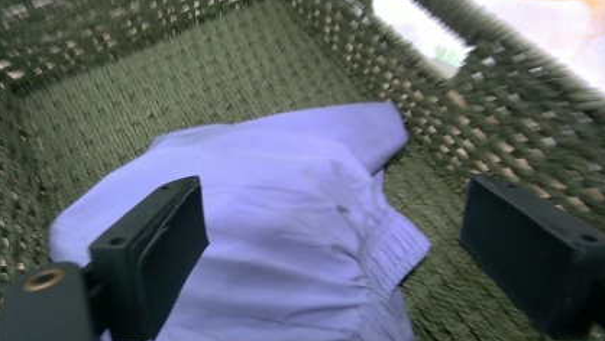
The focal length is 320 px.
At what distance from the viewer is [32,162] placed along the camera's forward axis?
226mm

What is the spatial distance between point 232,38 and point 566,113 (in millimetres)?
260

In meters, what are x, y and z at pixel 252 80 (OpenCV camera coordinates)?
(-0.043, -0.079, 0.273)

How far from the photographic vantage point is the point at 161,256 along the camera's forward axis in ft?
0.229

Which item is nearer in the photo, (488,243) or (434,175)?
(488,243)

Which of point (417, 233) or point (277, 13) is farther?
point (277, 13)

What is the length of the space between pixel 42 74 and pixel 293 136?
0.752 ft

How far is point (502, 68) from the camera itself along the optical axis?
151 mm

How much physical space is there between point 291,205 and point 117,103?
0.200 meters

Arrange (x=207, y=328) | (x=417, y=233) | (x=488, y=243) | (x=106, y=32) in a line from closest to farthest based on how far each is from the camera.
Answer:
(x=488, y=243) < (x=207, y=328) < (x=417, y=233) < (x=106, y=32)

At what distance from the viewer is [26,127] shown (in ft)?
0.805

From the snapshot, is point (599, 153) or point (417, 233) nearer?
point (599, 153)

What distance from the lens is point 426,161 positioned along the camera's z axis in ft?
0.786

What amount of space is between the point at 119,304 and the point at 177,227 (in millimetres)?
21

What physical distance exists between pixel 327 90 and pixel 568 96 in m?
0.167

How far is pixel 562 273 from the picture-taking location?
6.3 cm

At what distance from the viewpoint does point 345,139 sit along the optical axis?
221 millimetres

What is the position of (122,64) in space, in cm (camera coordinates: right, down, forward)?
(-16.0, -9.5, 27.7)

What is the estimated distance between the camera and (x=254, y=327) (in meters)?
0.120

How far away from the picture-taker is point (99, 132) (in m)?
0.247

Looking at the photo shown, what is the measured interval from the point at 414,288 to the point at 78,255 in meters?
0.187

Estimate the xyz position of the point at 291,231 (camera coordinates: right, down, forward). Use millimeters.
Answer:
(-5, 27, 137)

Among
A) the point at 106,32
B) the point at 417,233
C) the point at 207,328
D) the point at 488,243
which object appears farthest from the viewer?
the point at 106,32
